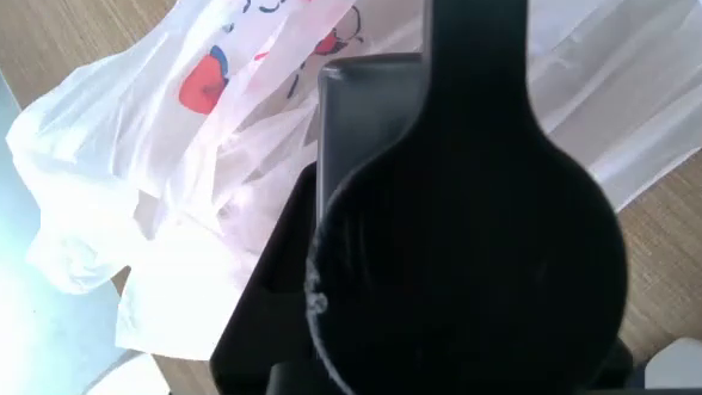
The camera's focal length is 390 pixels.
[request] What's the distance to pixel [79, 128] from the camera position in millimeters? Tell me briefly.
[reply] I'd estimate 142 mm.
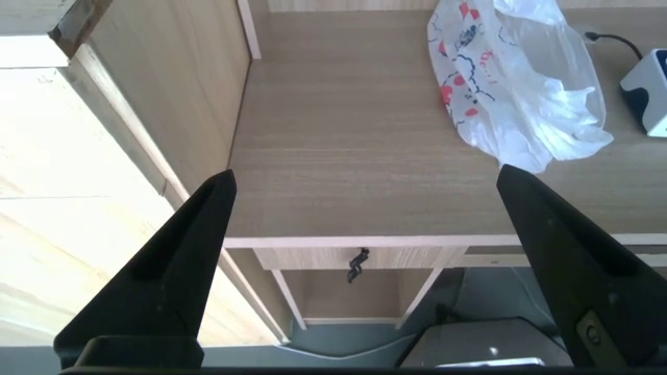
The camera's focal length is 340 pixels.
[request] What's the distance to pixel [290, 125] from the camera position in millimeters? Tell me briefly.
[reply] I'd estimate 481 mm.
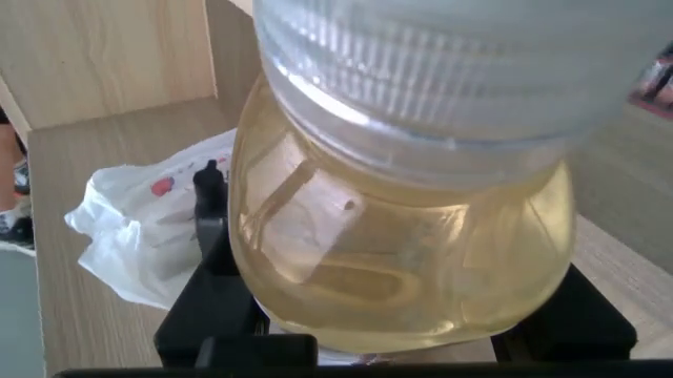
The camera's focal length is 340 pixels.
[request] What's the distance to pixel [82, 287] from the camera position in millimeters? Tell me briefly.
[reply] I'd estimate 395 mm.
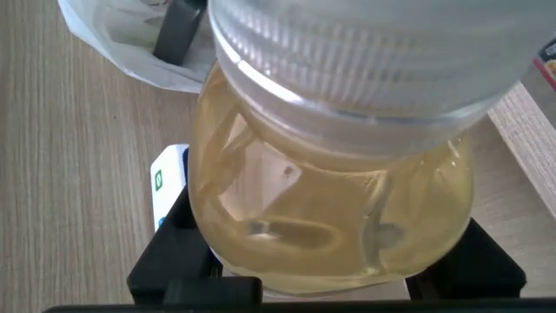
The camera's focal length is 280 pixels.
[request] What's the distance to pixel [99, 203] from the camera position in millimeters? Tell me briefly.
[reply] I'd estimate 248 mm.
